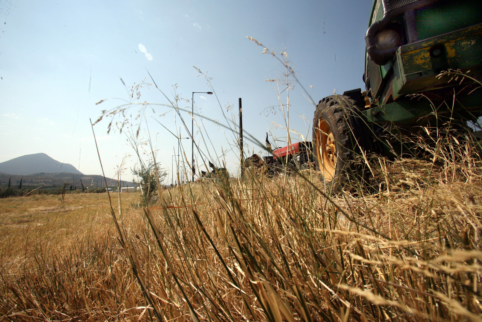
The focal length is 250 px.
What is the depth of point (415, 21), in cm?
248.9
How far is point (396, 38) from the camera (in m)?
2.509
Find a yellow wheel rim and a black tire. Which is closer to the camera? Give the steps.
Yellow wheel rim: pixel (326, 149), depth ≈ 339.2 cm
Black tire: pixel (339, 139), depth ≈ 268.5 cm
Comparison: 268.5 < 339.2
Closer to the camera: black tire
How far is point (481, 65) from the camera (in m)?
2.000
